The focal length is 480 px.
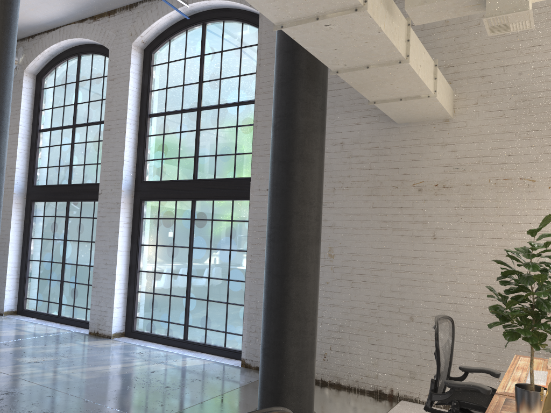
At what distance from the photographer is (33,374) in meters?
5.39

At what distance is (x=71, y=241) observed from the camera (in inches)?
340

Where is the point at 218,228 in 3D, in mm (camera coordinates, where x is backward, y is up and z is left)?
(-6939, -218, 833)

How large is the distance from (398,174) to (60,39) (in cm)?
693

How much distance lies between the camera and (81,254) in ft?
27.8

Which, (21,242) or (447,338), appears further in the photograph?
(21,242)

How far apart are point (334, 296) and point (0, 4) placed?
4439 mm

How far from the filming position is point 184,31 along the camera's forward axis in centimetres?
759

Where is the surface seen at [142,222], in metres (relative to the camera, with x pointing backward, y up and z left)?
(-7.74, -0.14, 2.15)

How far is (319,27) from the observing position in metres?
3.09

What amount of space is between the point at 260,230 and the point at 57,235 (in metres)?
4.71

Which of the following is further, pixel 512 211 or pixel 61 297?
pixel 61 297

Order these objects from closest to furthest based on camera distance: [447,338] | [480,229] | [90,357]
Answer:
[447,338]
[480,229]
[90,357]

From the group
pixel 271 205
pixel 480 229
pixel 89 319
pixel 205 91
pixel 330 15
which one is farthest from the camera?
pixel 89 319

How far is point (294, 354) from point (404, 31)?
281cm

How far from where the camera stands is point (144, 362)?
6.11 meters

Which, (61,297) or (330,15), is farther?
(61,297)

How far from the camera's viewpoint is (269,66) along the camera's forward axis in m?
6.31

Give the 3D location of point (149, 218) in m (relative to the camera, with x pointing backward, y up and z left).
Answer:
(-7.66, -0.08, 2.03)

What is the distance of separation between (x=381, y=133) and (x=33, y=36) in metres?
7.48

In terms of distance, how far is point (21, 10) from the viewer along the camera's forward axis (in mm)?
8263

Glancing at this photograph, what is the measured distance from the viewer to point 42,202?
362 inches

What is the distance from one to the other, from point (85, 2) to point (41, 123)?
2744 mm
